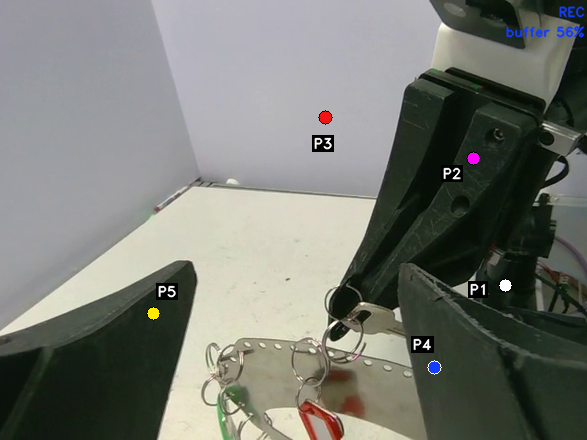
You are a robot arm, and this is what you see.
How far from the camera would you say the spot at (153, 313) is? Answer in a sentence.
The distance from the camera to the spot at (153, 313) comes out to 11.4 cm.
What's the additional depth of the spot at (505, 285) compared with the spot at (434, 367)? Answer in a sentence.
Measured from the camera, the spot at (505, 285) sits behind the spot at (434, 367) by 43.1 cm.
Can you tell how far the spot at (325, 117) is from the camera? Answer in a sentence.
Looking through the camera, the spot at (325, 117) is about 88.6 cm away.
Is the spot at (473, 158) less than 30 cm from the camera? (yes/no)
Yes.
